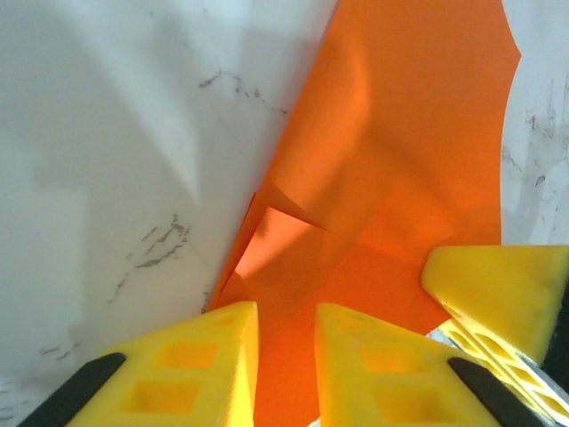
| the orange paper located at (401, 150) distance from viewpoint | 0.117 m |
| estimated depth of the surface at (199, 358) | 0.070 m |
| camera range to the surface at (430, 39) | 0.118 m |
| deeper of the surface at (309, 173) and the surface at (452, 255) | the surface at (452, 255) |
